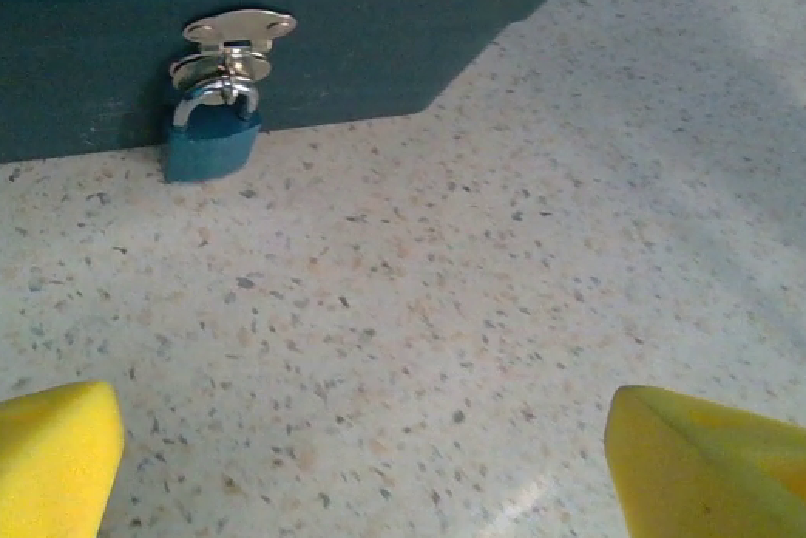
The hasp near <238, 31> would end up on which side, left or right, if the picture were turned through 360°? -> left
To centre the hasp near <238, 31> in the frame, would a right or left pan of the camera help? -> left
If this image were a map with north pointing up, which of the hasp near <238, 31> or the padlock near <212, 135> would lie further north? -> the hasp
